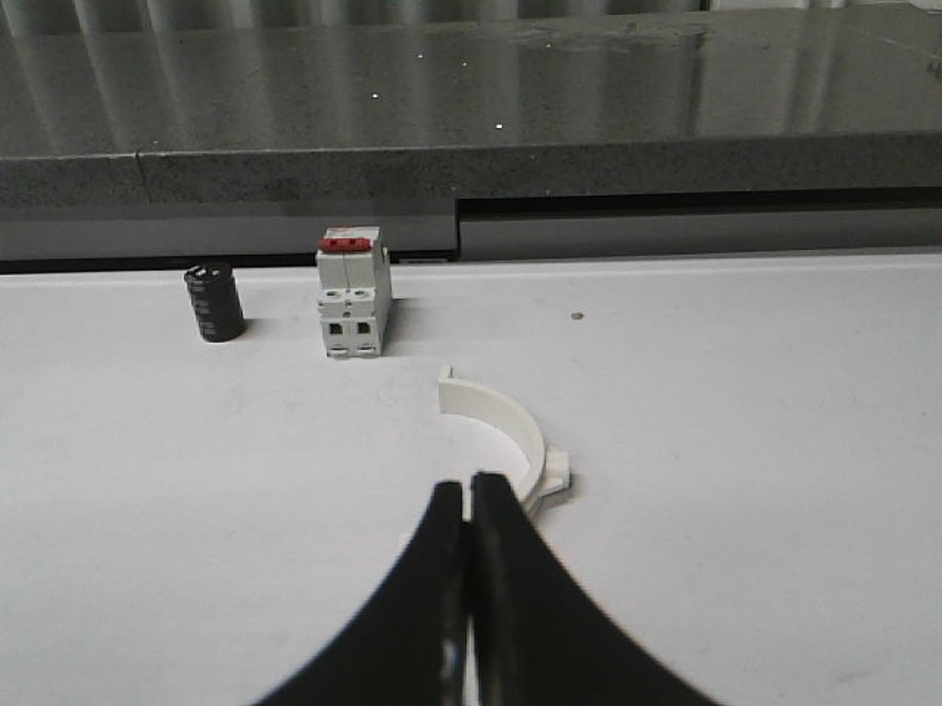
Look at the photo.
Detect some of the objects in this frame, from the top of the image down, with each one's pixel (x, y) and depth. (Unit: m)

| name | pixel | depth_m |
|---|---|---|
| black cylinder | [217, 306] | 0.473 |
| white curved plastic part | [548, 472] | 0.340 |

